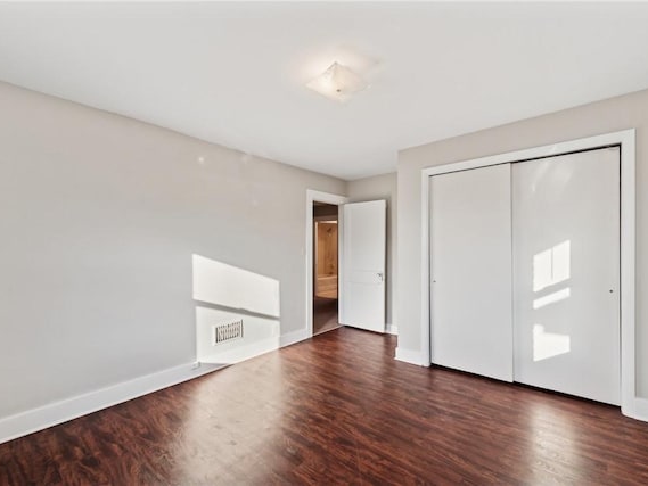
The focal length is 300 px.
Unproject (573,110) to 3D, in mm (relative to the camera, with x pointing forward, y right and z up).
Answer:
(2382, 2082, 1100)

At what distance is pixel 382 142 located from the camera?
3224mm

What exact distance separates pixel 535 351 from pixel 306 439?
2156 mm

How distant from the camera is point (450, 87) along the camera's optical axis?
2.08m

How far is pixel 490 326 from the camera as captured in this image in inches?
111

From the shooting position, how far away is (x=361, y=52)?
67.9 inches

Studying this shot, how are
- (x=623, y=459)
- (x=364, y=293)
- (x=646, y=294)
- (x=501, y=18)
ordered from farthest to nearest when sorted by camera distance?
1. (x=364, y=293)
2. (x=646, y=294)
3. (x=623, y=459)
4. (x=501, y=18)

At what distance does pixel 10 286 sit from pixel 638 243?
14.6 ft

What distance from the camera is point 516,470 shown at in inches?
65.6

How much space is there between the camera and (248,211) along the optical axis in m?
3.60

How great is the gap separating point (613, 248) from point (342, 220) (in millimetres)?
3363

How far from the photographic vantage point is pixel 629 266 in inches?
83.7

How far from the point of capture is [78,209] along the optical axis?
2.38 meters

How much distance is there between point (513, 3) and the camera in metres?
1.36

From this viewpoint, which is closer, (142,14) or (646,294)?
(142,14)

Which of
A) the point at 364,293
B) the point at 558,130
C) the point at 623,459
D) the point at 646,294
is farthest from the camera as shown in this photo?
the point at 364,293

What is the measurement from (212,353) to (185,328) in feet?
1.42

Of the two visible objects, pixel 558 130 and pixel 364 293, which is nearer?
pixel 558 130

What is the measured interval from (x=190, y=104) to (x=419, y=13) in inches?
70.9

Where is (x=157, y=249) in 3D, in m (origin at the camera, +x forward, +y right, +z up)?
(2.81, -1.53, -0.06)

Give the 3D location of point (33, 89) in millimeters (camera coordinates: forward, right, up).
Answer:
(2187, -2049, 1088)

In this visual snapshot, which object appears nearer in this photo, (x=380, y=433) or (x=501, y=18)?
(x=501, y=18)

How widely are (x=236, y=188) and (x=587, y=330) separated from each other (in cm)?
363
